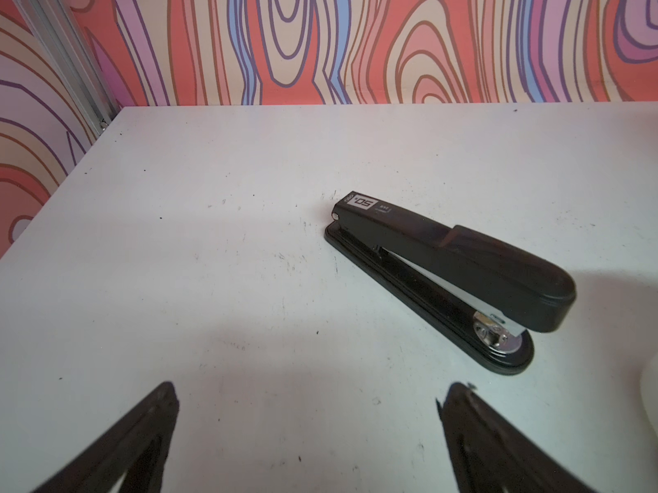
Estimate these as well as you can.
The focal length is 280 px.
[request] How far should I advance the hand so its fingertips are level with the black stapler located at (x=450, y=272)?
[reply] approx. 2.9 inches
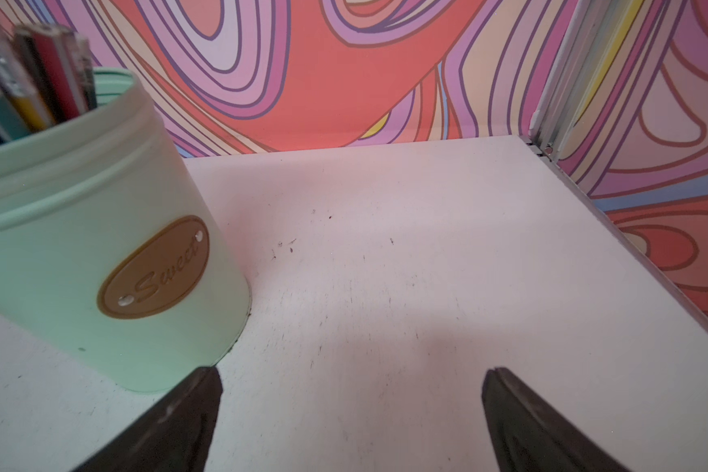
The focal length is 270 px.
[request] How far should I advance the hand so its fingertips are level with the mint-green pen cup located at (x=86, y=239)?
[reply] approx. 1.3 inches
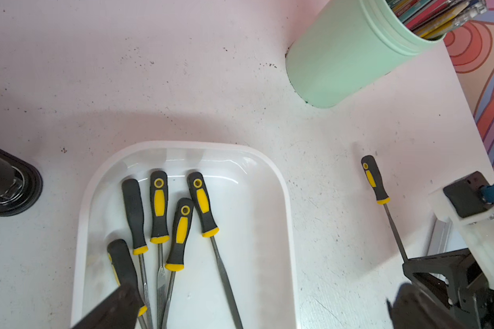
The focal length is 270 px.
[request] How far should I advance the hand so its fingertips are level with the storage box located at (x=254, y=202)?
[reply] approx. 6.8 inches
